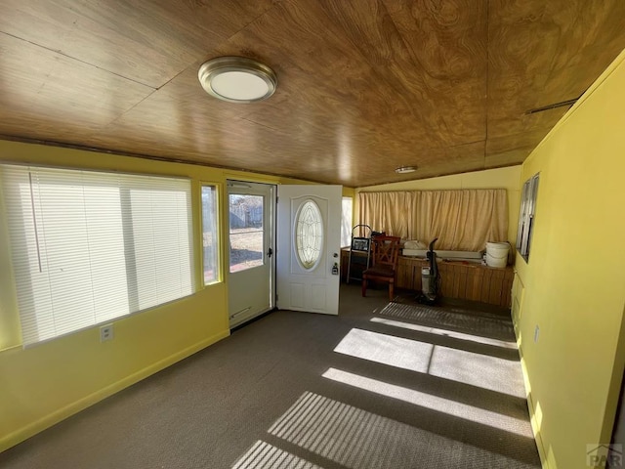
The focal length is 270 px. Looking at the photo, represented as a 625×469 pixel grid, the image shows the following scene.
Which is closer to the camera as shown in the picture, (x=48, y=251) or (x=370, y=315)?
(x=48, y=251)

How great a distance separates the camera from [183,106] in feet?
3.96

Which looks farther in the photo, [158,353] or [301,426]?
[158,353]

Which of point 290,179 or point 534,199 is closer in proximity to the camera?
point 534,199

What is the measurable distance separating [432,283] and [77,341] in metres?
4.35

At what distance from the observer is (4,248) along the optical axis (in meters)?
1.65

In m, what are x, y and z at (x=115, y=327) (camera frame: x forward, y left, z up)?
(2.22, 1.62, -0.77)

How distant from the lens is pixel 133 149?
2.04 metres

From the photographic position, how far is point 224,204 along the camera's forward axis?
10.2 ft

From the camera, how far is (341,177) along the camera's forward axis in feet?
14.4

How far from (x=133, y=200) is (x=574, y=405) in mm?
3139

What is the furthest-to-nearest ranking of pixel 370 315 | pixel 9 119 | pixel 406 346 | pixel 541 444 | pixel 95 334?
pixel 370 315 → pixel 406 346 → pixel 95 334 → pixel 541 444 → pixel 9 119

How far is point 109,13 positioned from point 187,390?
8.44 ft

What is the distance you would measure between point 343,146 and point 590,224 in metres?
1.54

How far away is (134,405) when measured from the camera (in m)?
2.12

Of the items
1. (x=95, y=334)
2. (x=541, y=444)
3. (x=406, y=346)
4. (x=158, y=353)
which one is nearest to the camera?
(x=541, y=444)

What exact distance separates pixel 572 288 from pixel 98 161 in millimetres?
3184

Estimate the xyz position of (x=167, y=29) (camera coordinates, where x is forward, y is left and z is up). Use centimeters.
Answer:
(70, 38, 53)

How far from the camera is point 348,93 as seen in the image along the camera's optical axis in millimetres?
1177

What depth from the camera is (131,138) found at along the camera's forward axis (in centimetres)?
173

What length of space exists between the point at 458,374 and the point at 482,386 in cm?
21

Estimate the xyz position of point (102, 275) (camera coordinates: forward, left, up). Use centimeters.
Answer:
(210, 164, -32)

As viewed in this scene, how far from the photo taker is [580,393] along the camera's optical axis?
4.17ft
